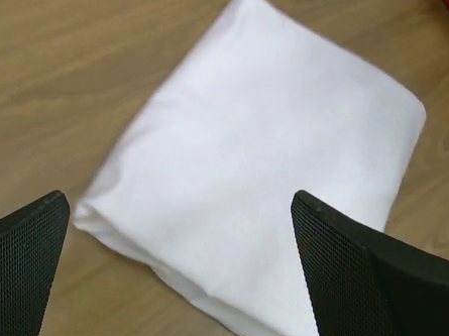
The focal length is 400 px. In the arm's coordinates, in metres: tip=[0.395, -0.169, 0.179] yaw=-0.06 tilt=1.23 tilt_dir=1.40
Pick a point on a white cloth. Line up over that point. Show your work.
White cloth: at (268, 112)
Going straight down, the gripper lands at: (128, 240)
Error right in the image ≈ 0.115 m
Error up in the image ≈ 0.111 m
Image right, in the arm's axes = (cos(yaw), sin(yaw)) = (cos(-0.06), sin(-0.06)) = (0.998, -0.060)
Image up, in the arm's axes = (-sin(yaw), cos(yaw)) = (0.060, 0.998)
Move = error right × image right + error up × image up = 0.115 × (0.998, -0.060) + 0.111 × (0.060, 0.998) = (0.121, 0.104) m
New position = tip + move = (0.395, -0.169) + (0.121, 0.104) = (0.516, -0.065) m
Distance to move = √(0.121² + 0.104²) = 0.160 m
Lined up before moving (within 0.02 m)? 0.160 ≥ 0.02, so no
